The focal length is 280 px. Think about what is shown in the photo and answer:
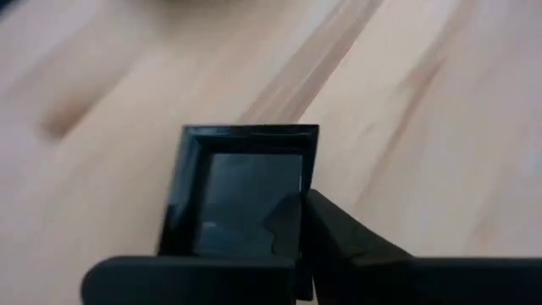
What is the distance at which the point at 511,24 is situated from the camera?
16.3 centimetres

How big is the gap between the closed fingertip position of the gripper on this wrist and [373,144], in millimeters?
52

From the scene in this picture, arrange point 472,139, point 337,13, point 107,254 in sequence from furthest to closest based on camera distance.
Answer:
point 337,13 → point 472,139 → point 107,254

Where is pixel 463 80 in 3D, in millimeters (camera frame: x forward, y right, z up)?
(149, 106, 40)

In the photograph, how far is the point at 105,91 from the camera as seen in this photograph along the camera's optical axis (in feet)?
0.465

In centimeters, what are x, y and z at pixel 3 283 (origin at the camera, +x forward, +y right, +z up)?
(11.1, -11.0, -5.3)

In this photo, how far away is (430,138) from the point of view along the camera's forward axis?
0.136 meters

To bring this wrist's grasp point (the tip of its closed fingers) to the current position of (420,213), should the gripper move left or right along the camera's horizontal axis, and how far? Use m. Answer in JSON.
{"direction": "right", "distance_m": 0.057}

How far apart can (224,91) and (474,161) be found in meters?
0.130

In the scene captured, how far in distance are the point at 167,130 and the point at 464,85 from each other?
0.524ft

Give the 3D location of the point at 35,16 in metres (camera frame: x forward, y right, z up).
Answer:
(0.158, -0.138, 0.080)

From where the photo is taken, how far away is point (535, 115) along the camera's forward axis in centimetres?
14.2

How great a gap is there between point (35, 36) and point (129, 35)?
0.053m

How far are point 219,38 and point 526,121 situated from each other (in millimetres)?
170

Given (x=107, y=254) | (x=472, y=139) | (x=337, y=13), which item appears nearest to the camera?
(x=107, y=254)

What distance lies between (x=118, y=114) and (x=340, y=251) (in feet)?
0.418

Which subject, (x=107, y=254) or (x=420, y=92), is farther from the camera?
(x=420, y=92)

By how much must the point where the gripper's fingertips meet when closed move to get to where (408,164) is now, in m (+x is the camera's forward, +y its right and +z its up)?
(0.022, 0.056, 0.013)

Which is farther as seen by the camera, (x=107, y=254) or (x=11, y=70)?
(x=11, y=70)

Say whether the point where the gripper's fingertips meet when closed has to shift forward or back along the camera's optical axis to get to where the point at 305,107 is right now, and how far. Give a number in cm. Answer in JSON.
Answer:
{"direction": "forward", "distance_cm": 3.2}

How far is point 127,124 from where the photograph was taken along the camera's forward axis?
13.6 cm

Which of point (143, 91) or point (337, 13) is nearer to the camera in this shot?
point (143, 91)

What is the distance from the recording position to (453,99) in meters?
0.144

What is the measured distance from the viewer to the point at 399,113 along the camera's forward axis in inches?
5.54

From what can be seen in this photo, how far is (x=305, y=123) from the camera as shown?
0.450 feet

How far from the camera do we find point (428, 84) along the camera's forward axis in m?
0.147

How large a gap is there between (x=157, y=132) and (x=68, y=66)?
0.219ft
